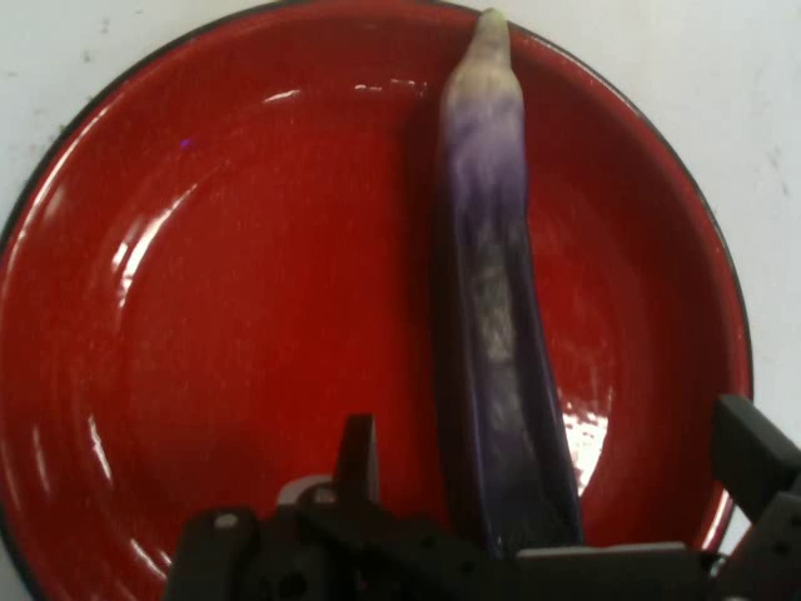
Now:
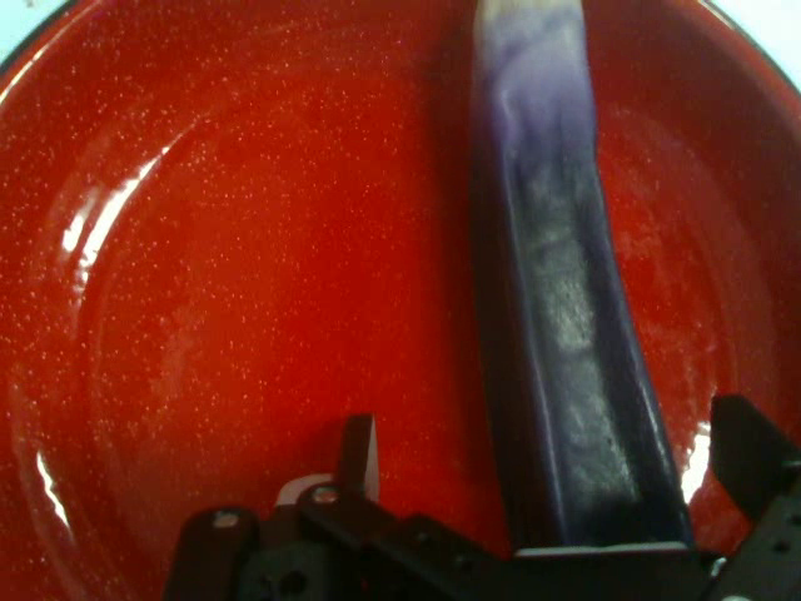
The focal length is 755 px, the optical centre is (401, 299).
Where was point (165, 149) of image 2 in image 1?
[194, 186]
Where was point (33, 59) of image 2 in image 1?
[98, 116]
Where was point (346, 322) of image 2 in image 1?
[329, 329]
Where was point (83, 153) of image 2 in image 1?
[130, 188]
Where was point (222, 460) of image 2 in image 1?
[228, 432]
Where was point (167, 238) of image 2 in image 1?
[191, 256]
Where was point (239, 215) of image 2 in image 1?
[249, 241]
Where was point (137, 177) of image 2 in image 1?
[170, 206]
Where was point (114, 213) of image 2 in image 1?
[151, 235]
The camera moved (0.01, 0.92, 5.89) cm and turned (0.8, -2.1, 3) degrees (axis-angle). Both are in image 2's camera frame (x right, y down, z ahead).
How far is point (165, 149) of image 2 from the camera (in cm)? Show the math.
Same point in image 1: (194, 186)
Lens distortion: small
Corrected for the turn = (194, 186) rotated by (-0.8, 2.1, -3) degrees = (219, 208)
Shift in y = 208 - 149 = 59 px
Pixels from centre = 208 - 299 = -91 px
Depth = (focal length * move down - pixels from centre * move ahead) / shift = (755 * 0.92 - (-91) * 5.89) / 59 = (694.6 - (-535.99)) / 59 = 1230.59 / 59 = 20.9 cm
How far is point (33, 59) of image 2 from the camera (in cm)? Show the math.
Same point in image 1: (98, 116)
Lens distortion: small
Corrected for the turn = (98, 116) rotated by (-0.8, 2.1, -3) degrees = (122, 145)
Shift in x = 122 - 33 = 89 px
Pixels from centre = 122 - 401 = -279 px
Depth = (focal length * move right - pixels from centre * move ahead) / shift = (755 * 0.01 - (-279) * 5.89) / 89 = (7.55 - (-1643.31)) / 89 = 1650.86 / 89 = 18.5 cm
